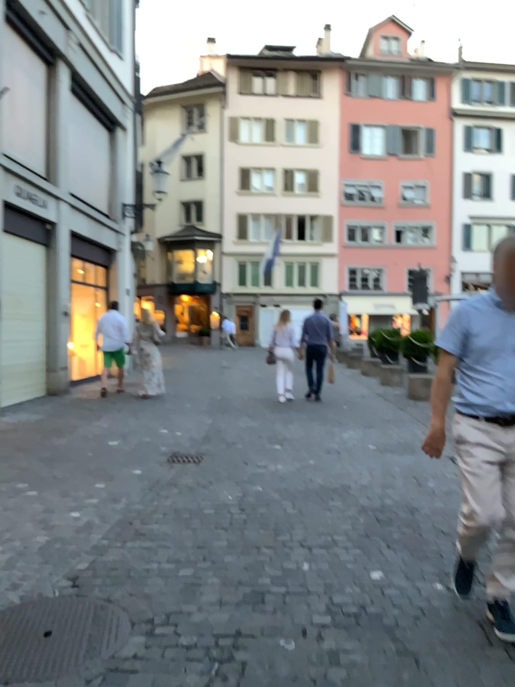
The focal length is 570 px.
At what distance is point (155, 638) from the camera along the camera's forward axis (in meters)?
2.43

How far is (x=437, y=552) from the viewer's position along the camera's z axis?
3295mm

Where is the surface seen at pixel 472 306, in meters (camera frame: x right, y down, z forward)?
(0.99, -0.14, 2.62)

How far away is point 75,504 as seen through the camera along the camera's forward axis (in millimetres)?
4191

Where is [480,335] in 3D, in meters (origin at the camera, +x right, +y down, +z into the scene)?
(0.99, 0.00, 2.53)

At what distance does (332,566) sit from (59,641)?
142cm

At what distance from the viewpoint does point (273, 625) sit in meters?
2.50

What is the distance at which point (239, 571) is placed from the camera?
3047 millimetres

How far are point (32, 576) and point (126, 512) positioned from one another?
101 cm

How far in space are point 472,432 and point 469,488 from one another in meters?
0.25

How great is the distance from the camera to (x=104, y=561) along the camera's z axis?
10.6ft

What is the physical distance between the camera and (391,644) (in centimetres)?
233

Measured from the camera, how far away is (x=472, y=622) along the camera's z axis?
8.27ft

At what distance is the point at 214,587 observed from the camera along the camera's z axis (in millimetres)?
2869

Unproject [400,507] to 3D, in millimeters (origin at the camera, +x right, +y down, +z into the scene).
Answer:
(1026, 1226, 4105)
